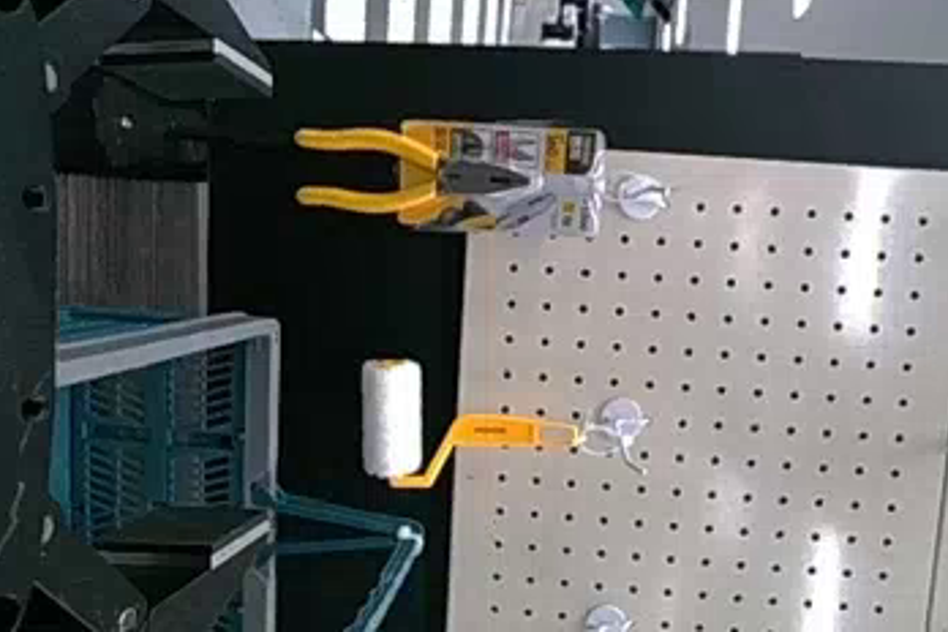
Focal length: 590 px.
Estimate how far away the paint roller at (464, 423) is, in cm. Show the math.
Actual span ~ 14.7 cm
Endpoints: (363, 423), (567, 423)
Span in pixels = 567 - 363 = 204 px
Depth = focal length * actual span / span in pixels = 590 * 14.7 / 204 = 42.5 cm
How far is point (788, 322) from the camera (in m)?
0.47
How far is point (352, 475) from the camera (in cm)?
53.3
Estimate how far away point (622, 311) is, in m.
0.48
